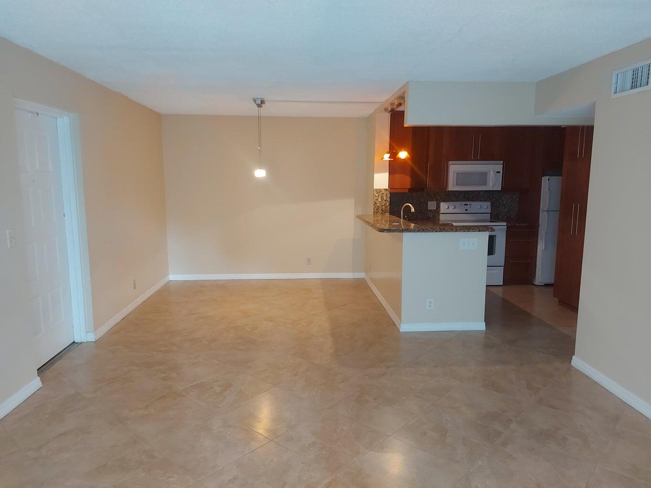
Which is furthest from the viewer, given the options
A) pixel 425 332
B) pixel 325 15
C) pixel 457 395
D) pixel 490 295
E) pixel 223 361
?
pixel 490 295

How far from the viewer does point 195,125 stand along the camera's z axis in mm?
6332

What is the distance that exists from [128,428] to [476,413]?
2.22 m

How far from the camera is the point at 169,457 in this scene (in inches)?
95.8

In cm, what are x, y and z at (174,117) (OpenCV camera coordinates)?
(-217, -181, 630)

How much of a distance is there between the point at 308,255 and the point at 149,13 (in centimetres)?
464

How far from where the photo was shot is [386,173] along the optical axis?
6.05m

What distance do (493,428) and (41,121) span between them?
4.04m

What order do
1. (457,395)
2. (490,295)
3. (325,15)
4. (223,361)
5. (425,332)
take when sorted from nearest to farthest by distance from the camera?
(325,15) < (457,395) < (223,361) < (425,332) < (490,295)

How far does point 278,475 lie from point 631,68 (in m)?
3.40

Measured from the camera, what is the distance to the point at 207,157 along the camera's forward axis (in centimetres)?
642

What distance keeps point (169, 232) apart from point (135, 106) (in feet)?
6.40

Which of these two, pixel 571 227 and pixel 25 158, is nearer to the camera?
pixel 25 158

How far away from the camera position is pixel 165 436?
8.63 ft

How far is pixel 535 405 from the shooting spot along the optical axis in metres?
2.98

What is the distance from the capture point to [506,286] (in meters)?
6.35

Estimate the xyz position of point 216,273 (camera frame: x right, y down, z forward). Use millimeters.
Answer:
(-1665, 456, 6707)

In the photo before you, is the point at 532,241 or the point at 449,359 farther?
the point at 532,241

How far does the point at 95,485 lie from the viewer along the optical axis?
2201 mm

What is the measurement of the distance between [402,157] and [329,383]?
3.41m

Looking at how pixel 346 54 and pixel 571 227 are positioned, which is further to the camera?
pixel 571 227

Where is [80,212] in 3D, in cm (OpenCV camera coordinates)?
(-221, -28, 396)

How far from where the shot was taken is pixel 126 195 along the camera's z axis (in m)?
4.96
